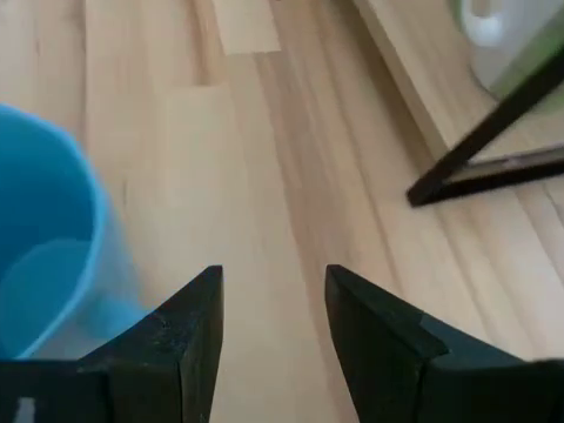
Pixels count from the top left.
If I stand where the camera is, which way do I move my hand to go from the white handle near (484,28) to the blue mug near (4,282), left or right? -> Left
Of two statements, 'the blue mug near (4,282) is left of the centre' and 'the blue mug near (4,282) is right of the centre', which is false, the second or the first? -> The second
